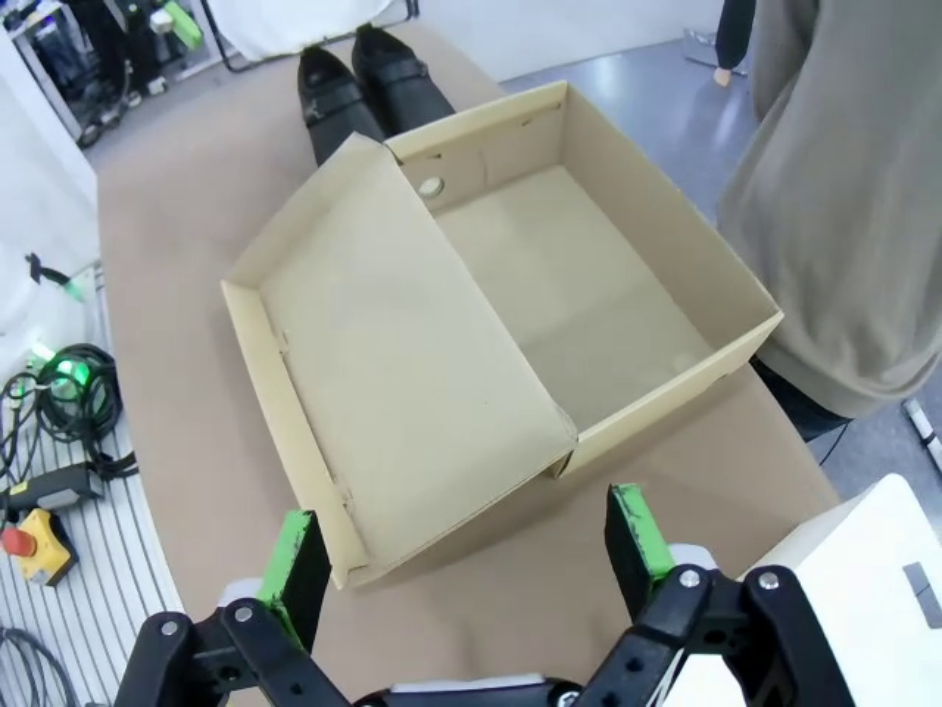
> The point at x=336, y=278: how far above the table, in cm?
6.4 cm
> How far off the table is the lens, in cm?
45.5 cm
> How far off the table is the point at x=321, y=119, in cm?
6.7 cm
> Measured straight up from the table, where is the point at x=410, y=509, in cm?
4.3 cm
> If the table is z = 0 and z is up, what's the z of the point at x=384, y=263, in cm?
9.2 cm
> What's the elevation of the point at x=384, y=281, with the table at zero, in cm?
8.7 cm
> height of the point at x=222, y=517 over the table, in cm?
0.0 cm
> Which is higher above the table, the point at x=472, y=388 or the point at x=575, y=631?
The point at x=472, y=388
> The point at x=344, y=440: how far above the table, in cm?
2.2 cm
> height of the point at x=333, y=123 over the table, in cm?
6.7 cm
